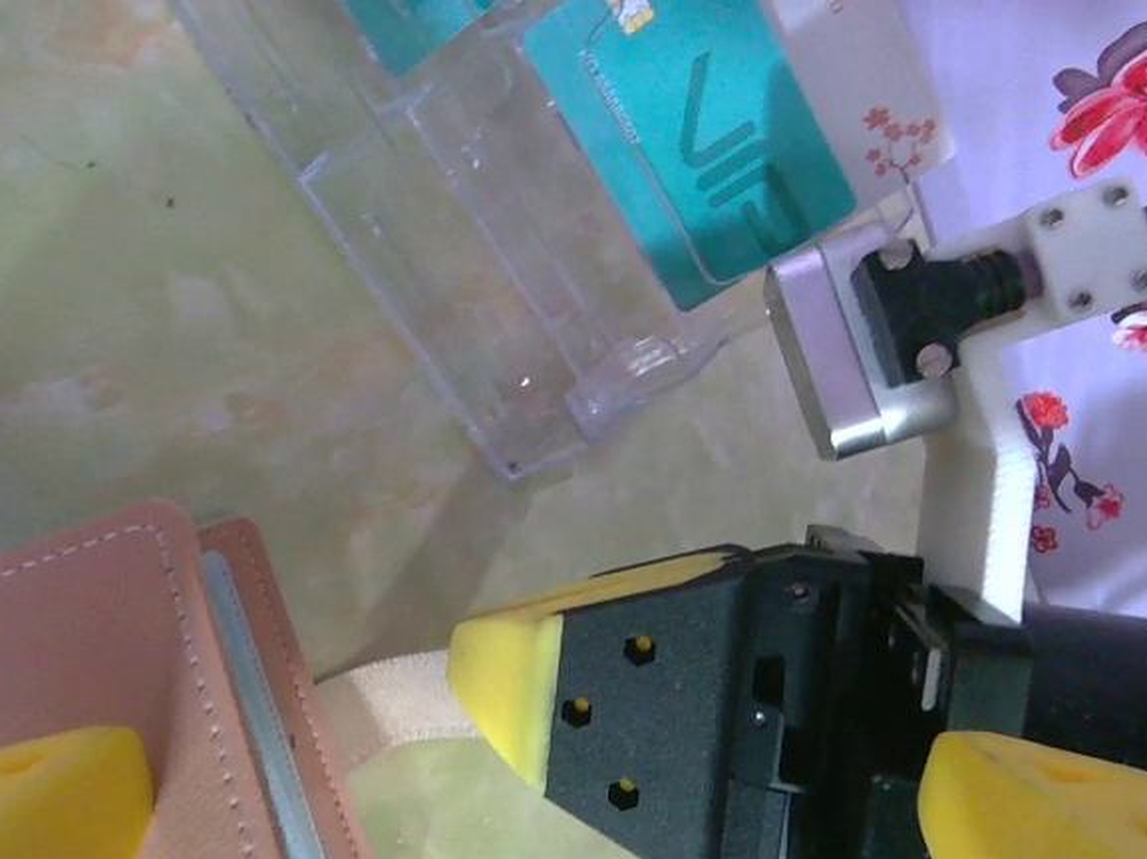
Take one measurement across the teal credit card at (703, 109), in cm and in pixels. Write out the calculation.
Actual span ~ 5.4 cm
Opposite edges: (598, 172), (784, 62)
Span in the image = sqrt((784 - 598)**2 + (172 - 62)**2) = 216 px
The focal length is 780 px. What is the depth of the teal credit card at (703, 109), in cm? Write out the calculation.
Distance = focal length * actual span / span in the image = 780 * 5.4 / 216 = 19.5 cm
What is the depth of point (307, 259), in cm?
20.0
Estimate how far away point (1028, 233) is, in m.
0.131
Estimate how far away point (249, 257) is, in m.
0.189
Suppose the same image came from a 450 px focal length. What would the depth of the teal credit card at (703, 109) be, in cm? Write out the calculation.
Distance = focal length * actual span / span in the image = 450 * 5.4 / 216 = 11.2 cm
